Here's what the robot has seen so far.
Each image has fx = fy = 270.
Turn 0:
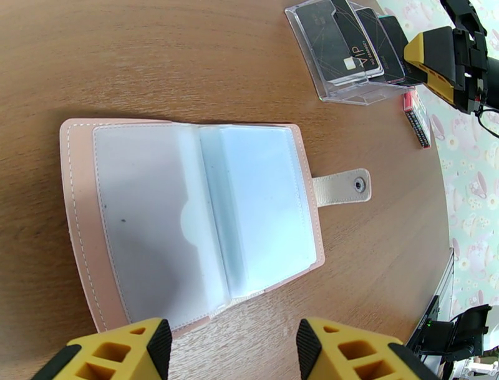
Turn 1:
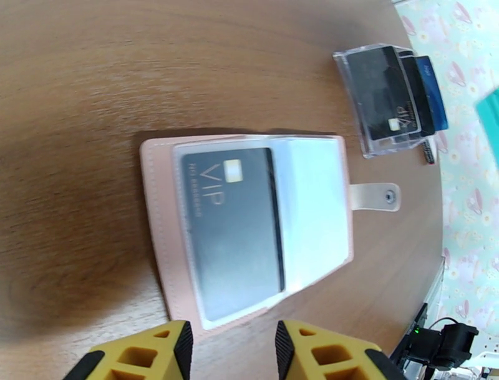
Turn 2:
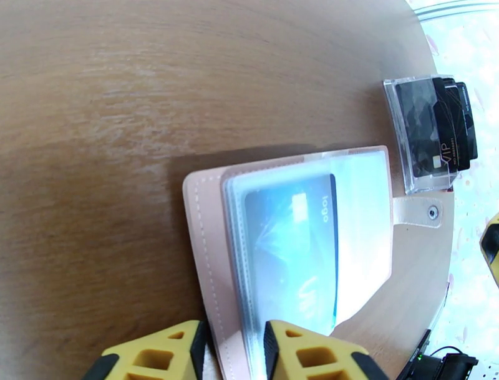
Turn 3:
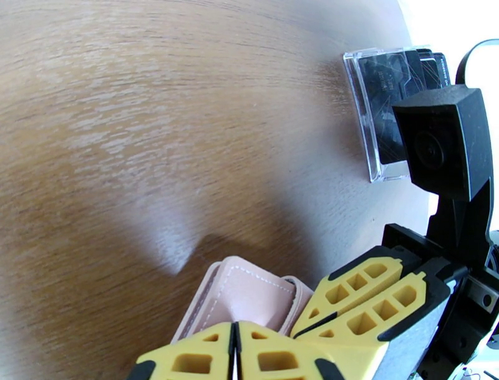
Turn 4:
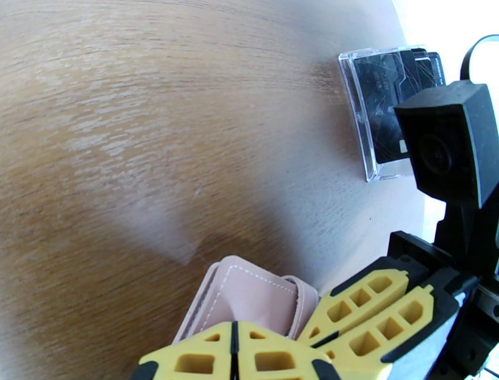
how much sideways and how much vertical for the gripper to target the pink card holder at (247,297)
right: 0.0 inches / up: 0.3 inches

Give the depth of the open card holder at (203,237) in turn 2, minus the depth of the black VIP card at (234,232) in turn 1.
-1.8 inches

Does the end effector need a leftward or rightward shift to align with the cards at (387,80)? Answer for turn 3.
right

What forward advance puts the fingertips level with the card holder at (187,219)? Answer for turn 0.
1.9 inches

